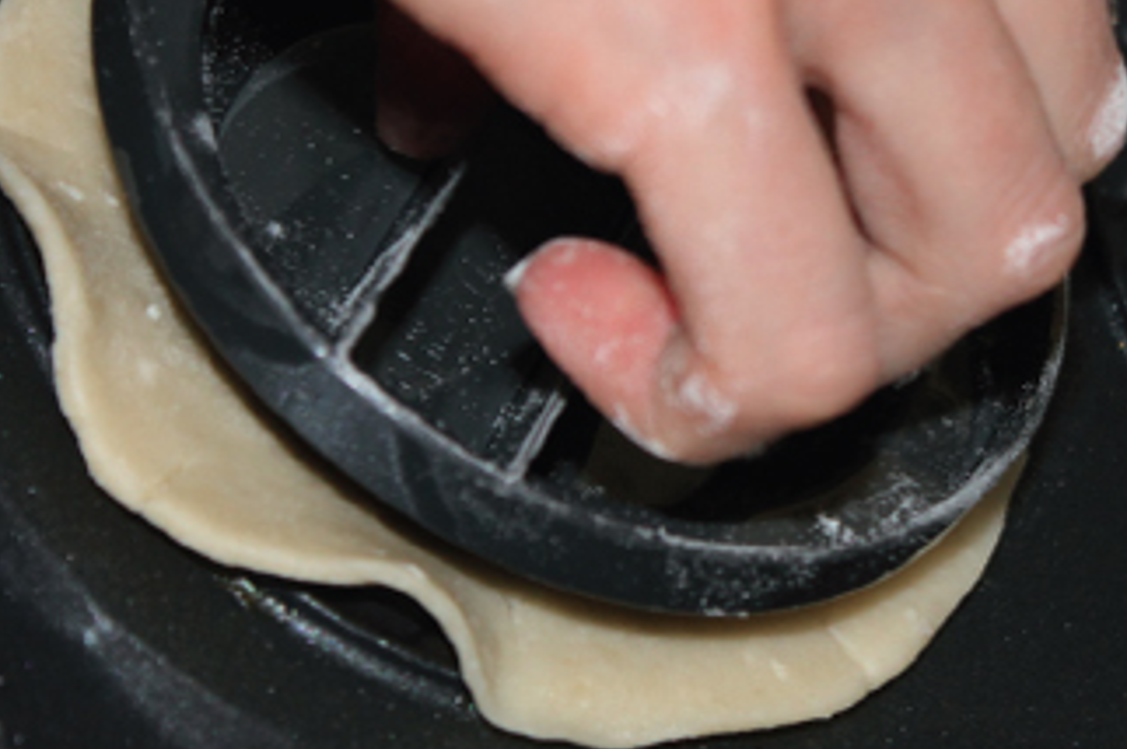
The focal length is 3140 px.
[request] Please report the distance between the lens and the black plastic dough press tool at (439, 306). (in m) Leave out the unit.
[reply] 0.350
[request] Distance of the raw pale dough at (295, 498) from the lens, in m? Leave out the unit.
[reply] 0.324
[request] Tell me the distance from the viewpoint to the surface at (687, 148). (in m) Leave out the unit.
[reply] 0.271
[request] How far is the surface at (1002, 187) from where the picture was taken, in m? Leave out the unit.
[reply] 0.292
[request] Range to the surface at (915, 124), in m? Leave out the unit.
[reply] 0.285
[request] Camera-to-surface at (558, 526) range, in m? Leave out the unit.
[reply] 0.299
